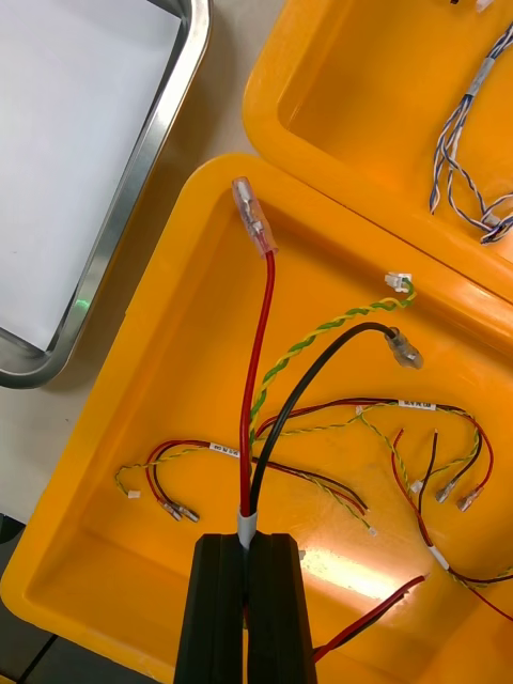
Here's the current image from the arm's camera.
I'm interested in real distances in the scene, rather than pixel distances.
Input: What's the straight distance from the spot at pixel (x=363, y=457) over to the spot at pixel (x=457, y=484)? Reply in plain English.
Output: ~69 millimetres
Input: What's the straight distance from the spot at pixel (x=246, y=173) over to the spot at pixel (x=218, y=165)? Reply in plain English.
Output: ~13 millimetres
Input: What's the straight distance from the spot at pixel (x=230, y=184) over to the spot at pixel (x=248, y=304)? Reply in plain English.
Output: ~93 millimetres
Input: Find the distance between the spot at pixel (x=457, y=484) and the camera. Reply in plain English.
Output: Approximately 292 millimetres.
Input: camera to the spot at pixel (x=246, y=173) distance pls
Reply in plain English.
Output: 186 millimetres, roughly.
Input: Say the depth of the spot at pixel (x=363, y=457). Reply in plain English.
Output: I'd estimate 291 millimetres.
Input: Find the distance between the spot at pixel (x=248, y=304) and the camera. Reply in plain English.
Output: 268 millimetres, roughly.
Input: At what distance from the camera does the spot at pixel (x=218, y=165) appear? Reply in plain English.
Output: That's 185 millimetres.
